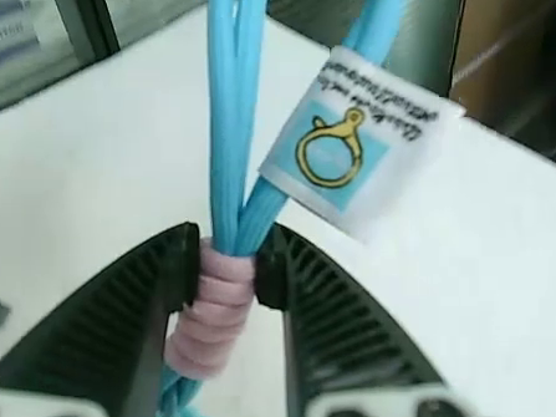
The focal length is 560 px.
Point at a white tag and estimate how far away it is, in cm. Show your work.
Position in the image: (357, 137)
Endpoints: (314, 211), (400, 78)
Apparent size = √((400 − 314)² + (211 − 78)²) = 158 px
True size ≈ 3.3 cm
Distance = focal length × true size ÷ apparent size = 560 × 3.3 ÷ 158 = 11.7 cm
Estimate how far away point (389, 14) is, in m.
0.120
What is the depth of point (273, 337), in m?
0.414
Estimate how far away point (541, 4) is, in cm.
124.4
